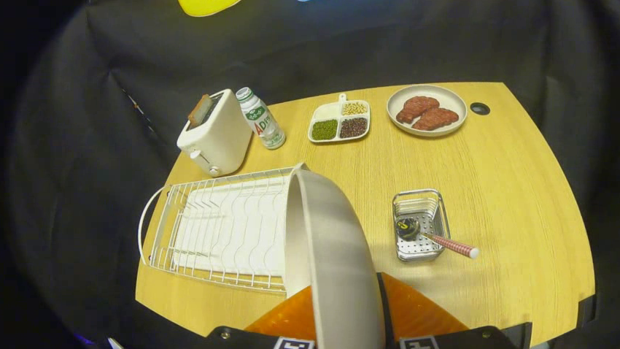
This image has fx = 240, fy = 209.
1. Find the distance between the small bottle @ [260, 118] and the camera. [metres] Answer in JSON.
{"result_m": 0.546}
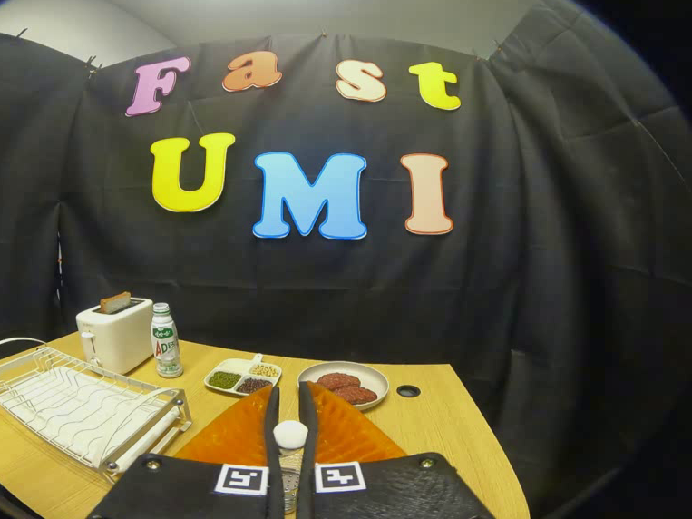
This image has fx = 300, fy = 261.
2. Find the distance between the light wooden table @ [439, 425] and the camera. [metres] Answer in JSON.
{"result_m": 0.456}
